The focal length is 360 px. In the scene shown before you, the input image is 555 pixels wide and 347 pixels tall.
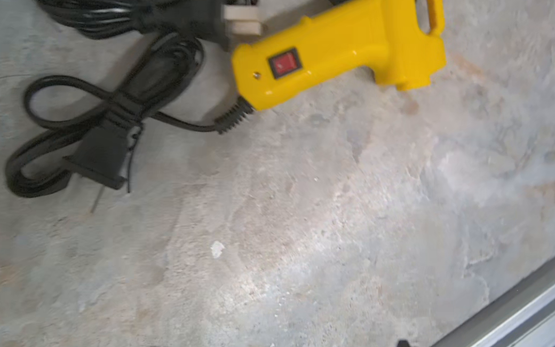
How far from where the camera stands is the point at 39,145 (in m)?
0.175

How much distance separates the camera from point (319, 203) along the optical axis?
209 mm

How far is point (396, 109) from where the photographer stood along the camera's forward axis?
0.679 feet

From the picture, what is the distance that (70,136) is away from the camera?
0.580ft

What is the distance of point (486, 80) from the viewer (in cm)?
21.3

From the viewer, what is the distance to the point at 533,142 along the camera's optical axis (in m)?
0.225

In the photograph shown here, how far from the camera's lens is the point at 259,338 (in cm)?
21.7

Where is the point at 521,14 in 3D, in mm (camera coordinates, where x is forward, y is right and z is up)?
(209, 148, 90)

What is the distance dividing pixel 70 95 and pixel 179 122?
5.4cm

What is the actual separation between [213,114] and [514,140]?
18.8 cm

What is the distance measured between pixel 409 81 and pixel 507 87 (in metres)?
0.081

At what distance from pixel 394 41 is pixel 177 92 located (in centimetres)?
11.0

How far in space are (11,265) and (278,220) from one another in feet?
0.456

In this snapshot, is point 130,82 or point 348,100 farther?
point 348,100

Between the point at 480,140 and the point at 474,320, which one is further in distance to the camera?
the point at 474,320

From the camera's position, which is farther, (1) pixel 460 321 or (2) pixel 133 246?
(1) pixel 460 321

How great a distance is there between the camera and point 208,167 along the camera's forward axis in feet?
0.644

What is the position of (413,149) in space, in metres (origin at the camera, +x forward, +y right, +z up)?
(0.213, 0.082, 0.013)

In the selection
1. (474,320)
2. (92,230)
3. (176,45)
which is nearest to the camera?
(176,45)

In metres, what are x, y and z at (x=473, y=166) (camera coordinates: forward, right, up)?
(0.221, 0.122, 0.004)

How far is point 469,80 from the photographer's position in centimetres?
21.1

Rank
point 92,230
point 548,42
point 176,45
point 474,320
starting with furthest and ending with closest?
point 474,320 > point 548,42 > point 92,230 > point 176,45

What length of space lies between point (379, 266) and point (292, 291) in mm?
56
